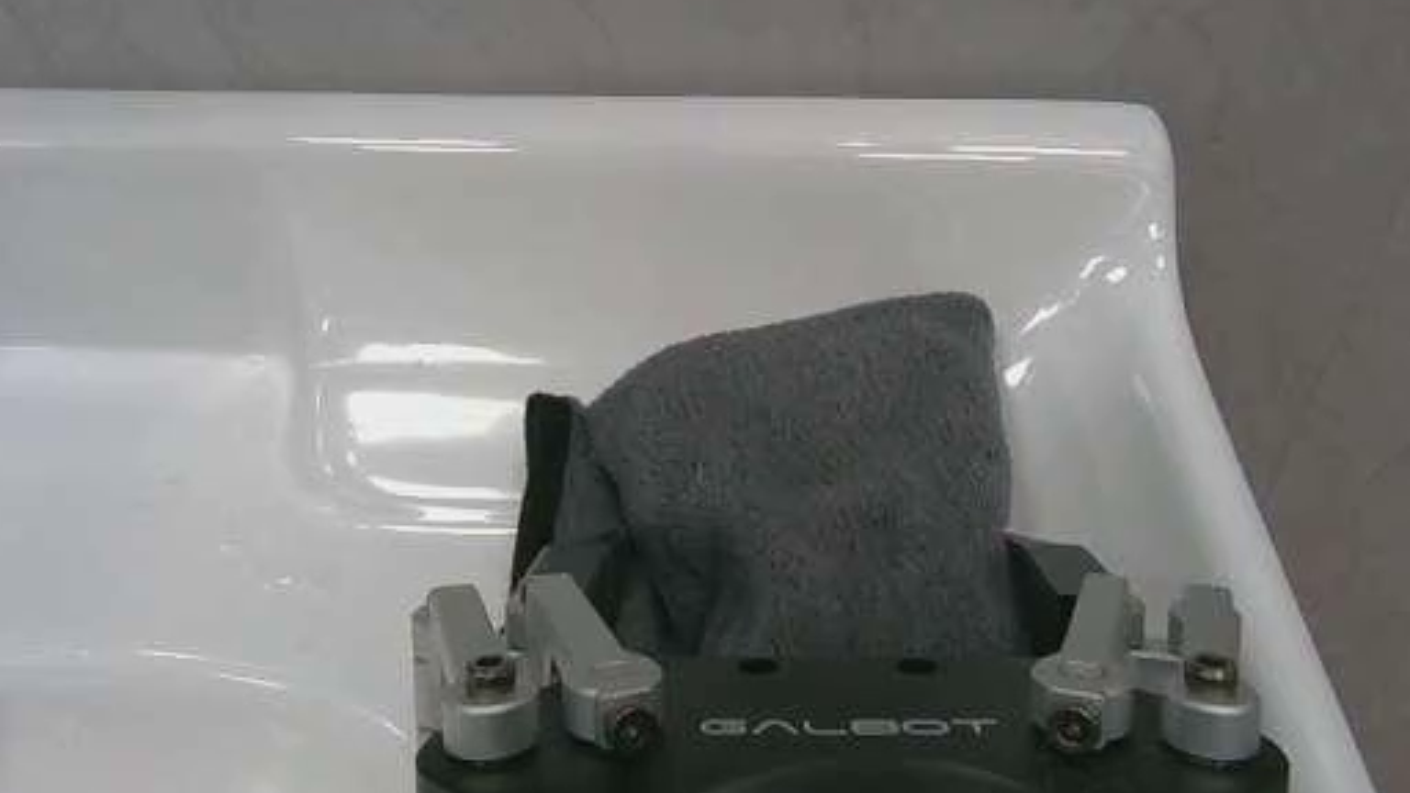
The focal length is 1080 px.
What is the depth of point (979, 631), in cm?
18.1
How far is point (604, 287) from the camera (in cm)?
26.8
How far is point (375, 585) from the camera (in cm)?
24.6
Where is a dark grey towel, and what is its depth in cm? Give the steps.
Position in the image: (813, 406)
Endpoints: (563, 499), (1008, 472)
Apparent span = √((1008 - 563)² + (499 - 472)²) = 446 px
Real span ≈ 9.1 cm
Depth = focal length · real span / apparent span = 1080 · 9.1 / 446 = 22.0 cm
